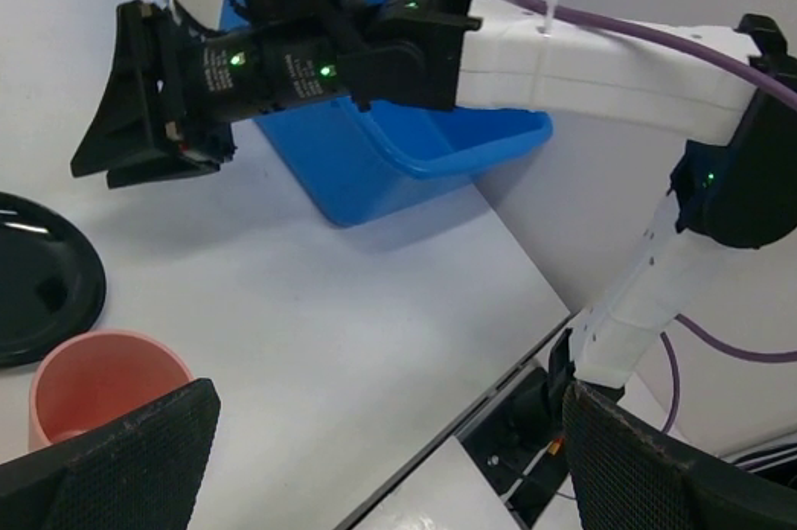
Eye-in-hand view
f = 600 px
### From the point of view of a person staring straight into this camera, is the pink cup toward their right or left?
Right.

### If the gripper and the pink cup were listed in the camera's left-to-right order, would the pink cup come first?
Yes.

